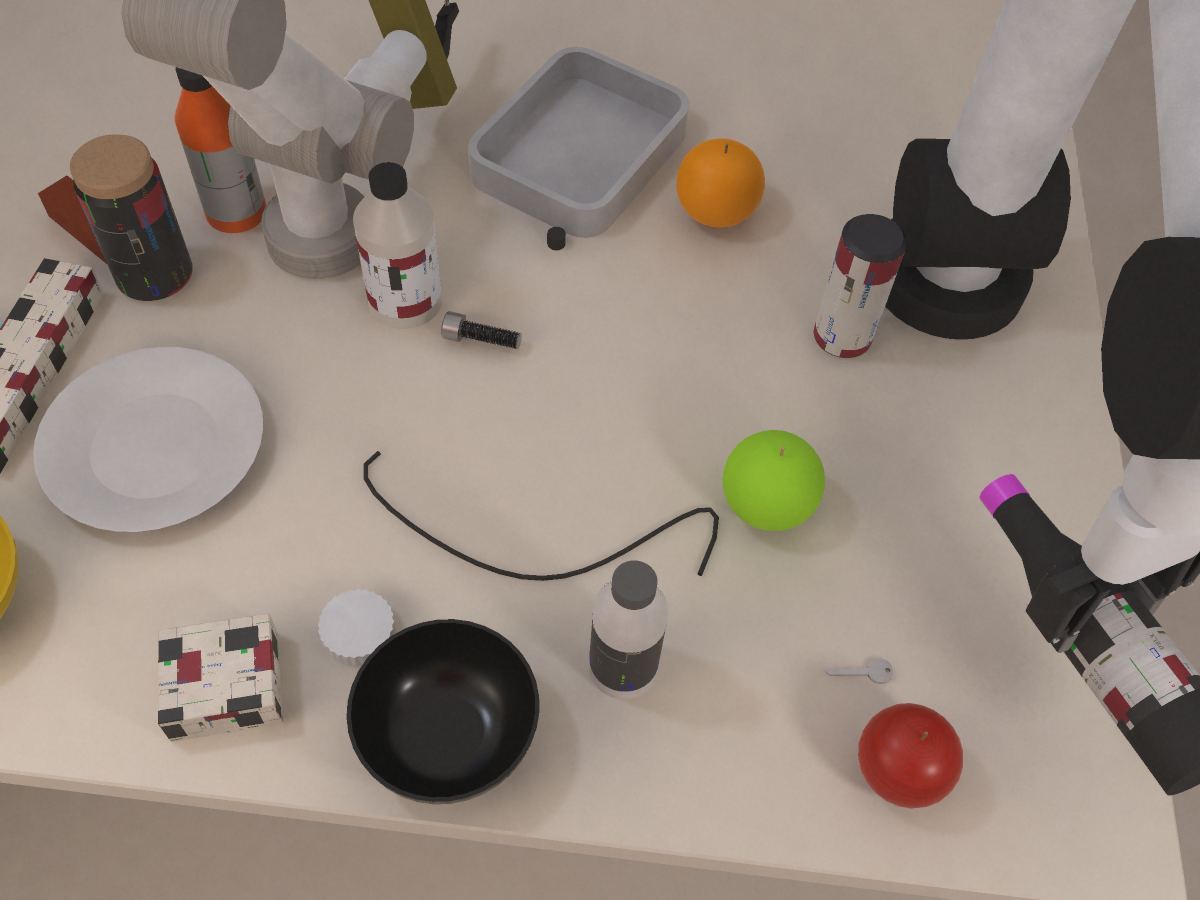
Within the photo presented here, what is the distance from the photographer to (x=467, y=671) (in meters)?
0.91

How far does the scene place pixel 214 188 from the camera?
1.10 m

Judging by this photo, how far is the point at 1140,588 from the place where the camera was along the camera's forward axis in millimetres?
816

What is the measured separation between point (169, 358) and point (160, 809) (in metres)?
0.84

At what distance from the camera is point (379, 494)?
1.00m

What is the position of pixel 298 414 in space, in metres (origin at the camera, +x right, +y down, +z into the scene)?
(-0.255, -0.030, 1.040)

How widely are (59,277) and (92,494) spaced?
8.40 inches

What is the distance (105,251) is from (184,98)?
0.481 ft

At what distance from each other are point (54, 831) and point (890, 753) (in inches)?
48.78

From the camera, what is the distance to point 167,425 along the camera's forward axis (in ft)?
3.36

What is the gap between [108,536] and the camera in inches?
38.16

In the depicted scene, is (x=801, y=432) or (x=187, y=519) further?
(x=801, y=432)

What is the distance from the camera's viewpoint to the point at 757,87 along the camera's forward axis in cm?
128.9

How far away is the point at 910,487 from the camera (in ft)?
3.36

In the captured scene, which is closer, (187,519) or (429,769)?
(429,769)

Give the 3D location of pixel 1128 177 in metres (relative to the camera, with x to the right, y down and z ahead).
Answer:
(1.020, -0.526, 2.370)
